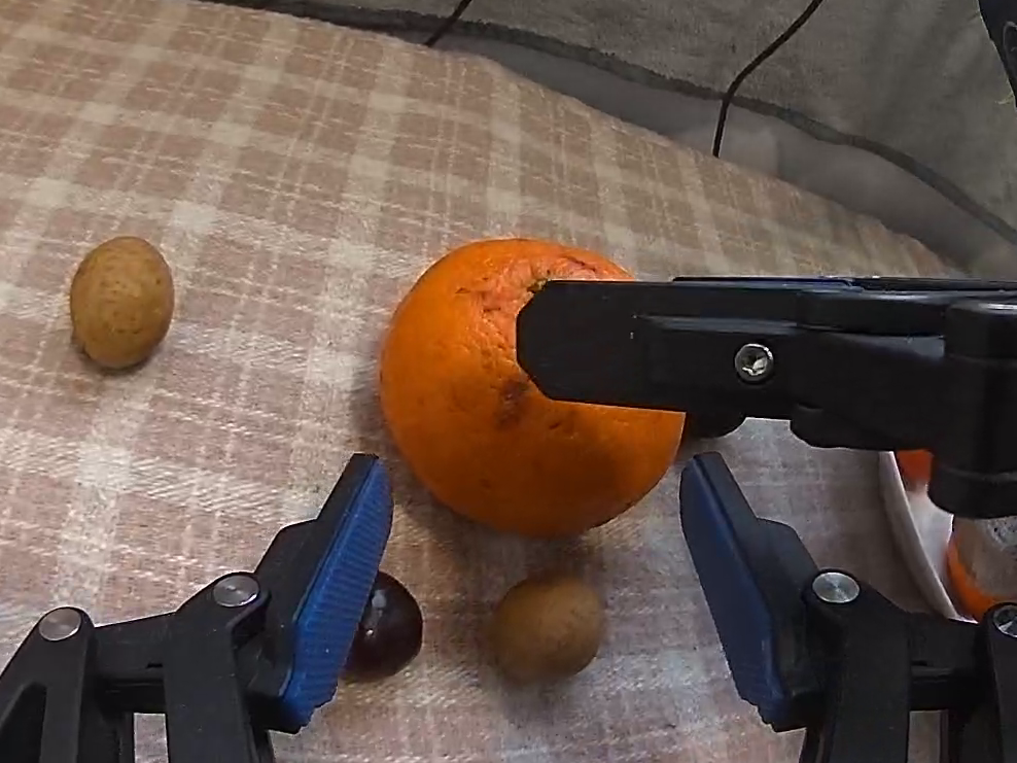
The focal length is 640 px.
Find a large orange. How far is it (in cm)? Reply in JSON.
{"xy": [509, 456], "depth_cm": 12.0}
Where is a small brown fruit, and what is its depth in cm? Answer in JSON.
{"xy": [119, 284], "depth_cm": 11.8}
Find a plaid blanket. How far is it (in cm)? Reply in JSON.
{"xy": [16, 475], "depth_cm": 9.9}
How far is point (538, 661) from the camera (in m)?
0.120
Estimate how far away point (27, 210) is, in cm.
13.4
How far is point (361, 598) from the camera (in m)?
0.092
